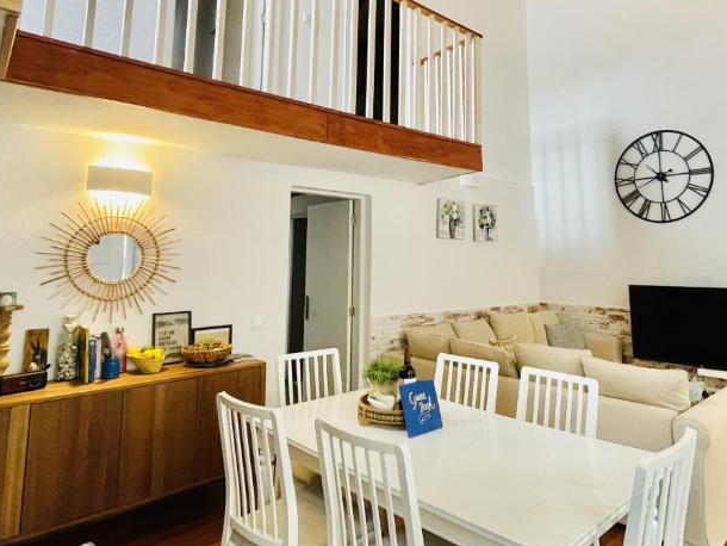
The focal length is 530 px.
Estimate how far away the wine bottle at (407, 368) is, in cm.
263.5
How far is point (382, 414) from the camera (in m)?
2.486
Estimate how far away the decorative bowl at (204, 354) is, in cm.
340.6
